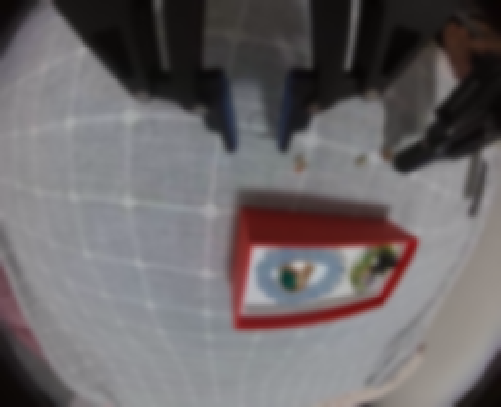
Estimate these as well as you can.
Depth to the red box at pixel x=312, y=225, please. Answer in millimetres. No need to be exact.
145 millimetres
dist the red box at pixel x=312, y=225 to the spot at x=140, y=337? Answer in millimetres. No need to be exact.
335 millimetres
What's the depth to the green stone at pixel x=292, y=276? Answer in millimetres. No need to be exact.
132 millimetres
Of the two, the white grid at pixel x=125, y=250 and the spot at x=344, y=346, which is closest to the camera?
The white grid at pixel x=125, y=250
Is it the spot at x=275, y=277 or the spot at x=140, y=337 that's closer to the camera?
The spot at x=275, y=277
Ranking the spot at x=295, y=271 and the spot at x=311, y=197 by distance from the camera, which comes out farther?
The spot at x=311, y=197
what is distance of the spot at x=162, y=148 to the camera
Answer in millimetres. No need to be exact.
128 millimetres
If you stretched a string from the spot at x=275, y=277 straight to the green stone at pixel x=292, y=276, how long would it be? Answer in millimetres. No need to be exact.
16 millimetres
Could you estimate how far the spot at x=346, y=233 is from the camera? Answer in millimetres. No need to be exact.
139 millimetres
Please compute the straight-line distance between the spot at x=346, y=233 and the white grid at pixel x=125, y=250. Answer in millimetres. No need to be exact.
205 millimetres
